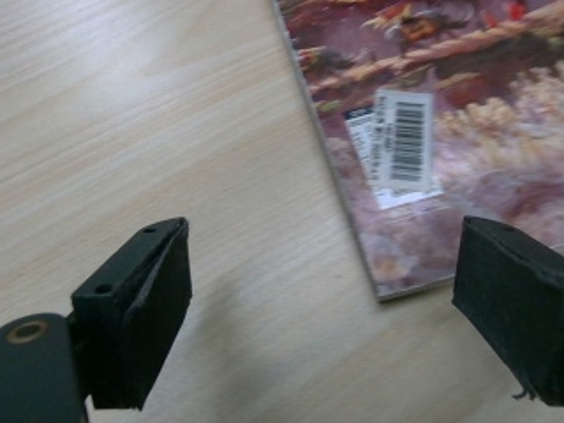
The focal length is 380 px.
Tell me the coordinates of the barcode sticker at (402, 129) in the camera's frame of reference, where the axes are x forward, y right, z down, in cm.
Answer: 13.5, 3.9, -2.9
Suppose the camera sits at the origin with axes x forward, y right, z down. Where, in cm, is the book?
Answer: 13.6, 7.0, -3.9
